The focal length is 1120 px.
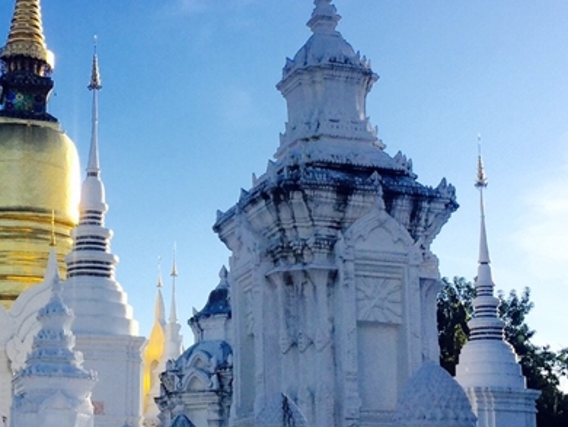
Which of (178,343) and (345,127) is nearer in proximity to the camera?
(345,127)

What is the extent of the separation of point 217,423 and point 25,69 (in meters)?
26.6

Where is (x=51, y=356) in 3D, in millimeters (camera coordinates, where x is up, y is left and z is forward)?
(-2914, 4728, 22438)

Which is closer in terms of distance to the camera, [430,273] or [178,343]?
[430,273]

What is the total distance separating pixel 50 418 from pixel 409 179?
9.97 metres

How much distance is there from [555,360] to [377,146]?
34.4 meters

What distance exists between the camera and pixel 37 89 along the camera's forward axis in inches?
1681

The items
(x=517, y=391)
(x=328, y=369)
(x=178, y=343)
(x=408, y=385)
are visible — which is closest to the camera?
(x=408, y=385)

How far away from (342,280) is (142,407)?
20485 mm

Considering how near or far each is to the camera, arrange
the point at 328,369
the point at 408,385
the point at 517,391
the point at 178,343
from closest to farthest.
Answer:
the point at 408,385 → the point at 328,369 → the point at 517,391 → the point at 178,343

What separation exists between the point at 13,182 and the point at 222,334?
16.8 metres

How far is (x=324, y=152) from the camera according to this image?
47.1 feet

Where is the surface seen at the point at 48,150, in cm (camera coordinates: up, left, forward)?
(230, 858, 4035)

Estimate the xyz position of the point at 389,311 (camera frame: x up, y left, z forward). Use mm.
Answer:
(-1198, -1277, 13956)

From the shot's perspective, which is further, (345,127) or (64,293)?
(64,293)

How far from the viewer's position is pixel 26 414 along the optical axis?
21.4m

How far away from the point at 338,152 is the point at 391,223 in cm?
112

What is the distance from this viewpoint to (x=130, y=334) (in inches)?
1236

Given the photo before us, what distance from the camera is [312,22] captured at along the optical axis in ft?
50.9

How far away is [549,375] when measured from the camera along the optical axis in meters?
46.7

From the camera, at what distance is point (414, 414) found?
494cm

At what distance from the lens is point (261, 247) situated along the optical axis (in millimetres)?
14158

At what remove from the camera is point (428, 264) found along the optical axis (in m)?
14.4
